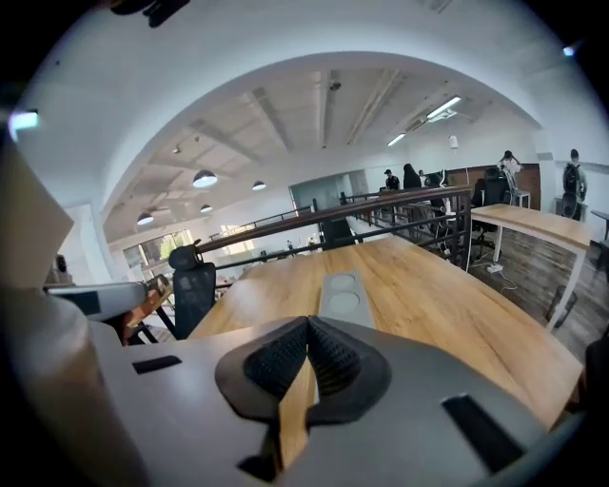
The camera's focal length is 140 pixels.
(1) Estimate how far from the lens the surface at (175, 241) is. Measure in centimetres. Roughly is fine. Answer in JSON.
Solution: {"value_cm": 537}
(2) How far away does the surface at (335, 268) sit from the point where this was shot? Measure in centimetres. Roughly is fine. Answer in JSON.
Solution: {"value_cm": 67}
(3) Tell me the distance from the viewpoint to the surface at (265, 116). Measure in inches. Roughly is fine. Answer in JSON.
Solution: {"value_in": 118}
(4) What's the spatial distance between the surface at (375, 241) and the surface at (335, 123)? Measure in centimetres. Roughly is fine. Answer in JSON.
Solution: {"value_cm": 525}
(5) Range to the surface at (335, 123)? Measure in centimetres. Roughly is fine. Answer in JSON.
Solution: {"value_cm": 404}
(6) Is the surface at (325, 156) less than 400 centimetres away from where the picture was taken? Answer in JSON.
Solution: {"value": false}
